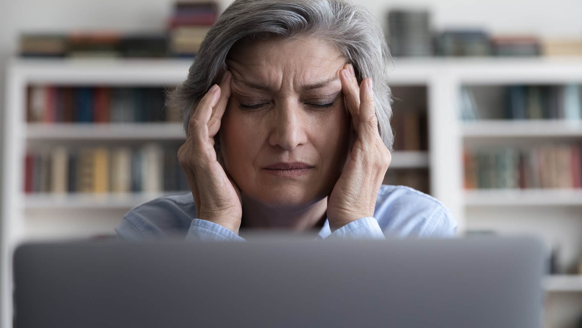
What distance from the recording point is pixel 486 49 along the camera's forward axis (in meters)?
3.05

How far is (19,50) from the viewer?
3045mm

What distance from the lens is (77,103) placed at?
309 cm

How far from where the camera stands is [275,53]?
41.7 inches

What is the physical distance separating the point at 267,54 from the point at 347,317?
70cm

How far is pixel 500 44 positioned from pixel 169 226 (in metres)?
2.49

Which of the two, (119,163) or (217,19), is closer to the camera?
(217,19)

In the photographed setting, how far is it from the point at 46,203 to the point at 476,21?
9.27ft

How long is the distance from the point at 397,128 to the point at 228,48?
2172mm

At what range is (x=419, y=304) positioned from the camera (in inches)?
18.5

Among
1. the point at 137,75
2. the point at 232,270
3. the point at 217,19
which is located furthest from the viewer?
the point at 137,75

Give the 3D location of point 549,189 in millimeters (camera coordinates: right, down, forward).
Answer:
(1487, 146, 3033)

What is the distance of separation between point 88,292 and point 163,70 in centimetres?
266

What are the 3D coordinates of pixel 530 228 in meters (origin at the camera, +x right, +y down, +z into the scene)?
(1.46, 0.39, 3.23)

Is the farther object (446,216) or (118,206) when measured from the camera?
(118,206)

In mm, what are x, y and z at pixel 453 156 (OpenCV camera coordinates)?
(919, -40, 2988)

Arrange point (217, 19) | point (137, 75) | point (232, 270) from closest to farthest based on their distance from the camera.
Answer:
point (232, 270) < point (217, 19) < point (137, 75)

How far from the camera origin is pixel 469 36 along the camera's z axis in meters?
3.06

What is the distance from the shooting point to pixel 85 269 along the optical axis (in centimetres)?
48

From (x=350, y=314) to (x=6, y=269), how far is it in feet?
9.96

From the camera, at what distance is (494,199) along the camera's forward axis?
119 inches

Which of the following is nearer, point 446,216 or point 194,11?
point 446,216

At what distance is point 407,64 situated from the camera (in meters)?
3.00
